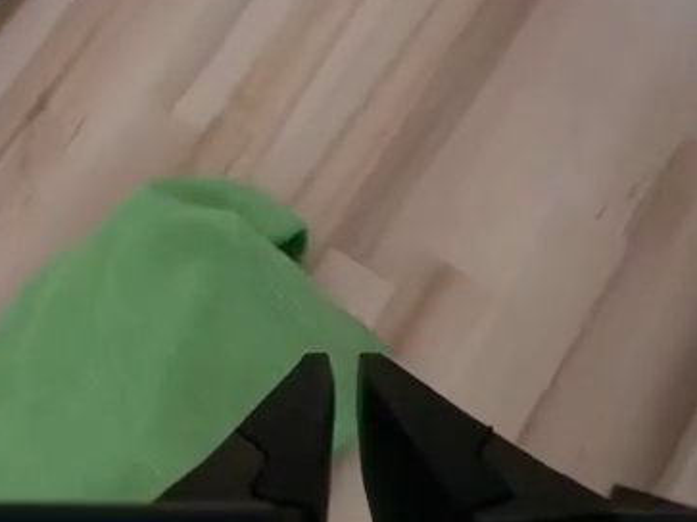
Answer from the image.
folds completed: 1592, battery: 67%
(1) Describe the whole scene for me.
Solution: The camera looks at a pale surface with a wood plank pattern running diagonally. A green cloth with a folded-over corner covers much of the left side. Two dark gripper fingers reach in from the bottom, partly in front of the cloth.
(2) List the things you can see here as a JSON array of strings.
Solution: ["green cloth", "wood-grain surface", "black gripper fingers"]
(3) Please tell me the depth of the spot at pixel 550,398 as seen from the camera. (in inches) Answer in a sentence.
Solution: The image puts the spot at pixel 550,398 at a depth of 13.1 in.
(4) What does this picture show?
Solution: A green cloth lies on a light wood-grain surface, with black gripper fingers at the bottom edge of the view.
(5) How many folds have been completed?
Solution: 1592 folds have been completed.
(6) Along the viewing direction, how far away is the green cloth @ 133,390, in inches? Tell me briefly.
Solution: The depth of the green cloth @ 133,390 is 10.7 in.
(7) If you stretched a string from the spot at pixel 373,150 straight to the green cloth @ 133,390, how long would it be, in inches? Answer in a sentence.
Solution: The estimated distance from the green cloth @ 133,390 to the spot at pixel 373,150 is 7.3 in.
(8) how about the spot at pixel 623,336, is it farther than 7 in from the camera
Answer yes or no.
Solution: yes
